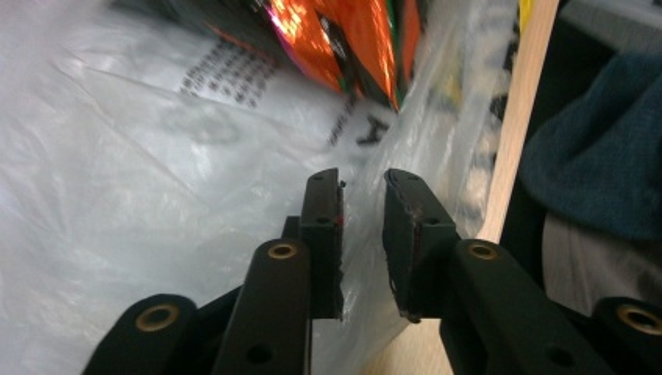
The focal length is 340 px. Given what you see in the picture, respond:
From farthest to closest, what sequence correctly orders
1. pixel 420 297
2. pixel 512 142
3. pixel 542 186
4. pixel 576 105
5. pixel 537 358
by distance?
pixel 576 105 > pixel 542 186 > pixel 512 142 > pixel 420 297 > pixel 537 358

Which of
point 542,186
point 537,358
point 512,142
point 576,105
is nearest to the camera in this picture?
point 537,358

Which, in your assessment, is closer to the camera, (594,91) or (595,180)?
(595,180)

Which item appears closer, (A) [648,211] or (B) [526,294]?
(B) [526,294]

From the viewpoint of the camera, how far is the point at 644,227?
184 mm

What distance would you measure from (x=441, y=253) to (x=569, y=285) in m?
0.143

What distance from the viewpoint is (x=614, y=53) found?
0.859 ft

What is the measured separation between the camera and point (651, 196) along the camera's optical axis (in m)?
0.193

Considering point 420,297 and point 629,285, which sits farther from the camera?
point 629,285

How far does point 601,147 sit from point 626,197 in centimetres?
3.3

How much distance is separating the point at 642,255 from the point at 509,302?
0.188 m

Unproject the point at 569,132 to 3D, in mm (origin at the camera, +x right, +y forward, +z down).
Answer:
(150, 212, -35)

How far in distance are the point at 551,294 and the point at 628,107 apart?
14.6cm

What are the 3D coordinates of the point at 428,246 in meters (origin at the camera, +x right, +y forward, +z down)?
(0.022, 0.075, 0.013)

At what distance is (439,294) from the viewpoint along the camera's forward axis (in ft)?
0.256

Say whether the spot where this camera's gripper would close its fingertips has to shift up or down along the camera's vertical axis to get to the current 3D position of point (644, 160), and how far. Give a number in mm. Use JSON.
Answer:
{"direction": "up", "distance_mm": 24}

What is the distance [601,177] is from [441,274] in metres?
0.184

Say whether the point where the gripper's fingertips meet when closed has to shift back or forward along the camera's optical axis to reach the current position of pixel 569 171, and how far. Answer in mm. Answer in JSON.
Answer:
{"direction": "forward", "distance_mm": 89}

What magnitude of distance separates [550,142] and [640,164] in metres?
0.052

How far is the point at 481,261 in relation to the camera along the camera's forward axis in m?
0.066

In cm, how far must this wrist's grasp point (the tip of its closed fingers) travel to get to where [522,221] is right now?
12.3

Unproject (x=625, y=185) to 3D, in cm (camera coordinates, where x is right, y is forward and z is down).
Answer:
(17.2, 19.6, -0.2)

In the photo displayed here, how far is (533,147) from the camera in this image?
0.200 meters

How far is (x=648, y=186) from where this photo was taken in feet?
0.640

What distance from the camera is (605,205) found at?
0.191m

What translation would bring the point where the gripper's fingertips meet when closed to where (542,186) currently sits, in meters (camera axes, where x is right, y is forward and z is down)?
(0.113, 0.081, -0.008)

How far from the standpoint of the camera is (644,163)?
0.200 metres
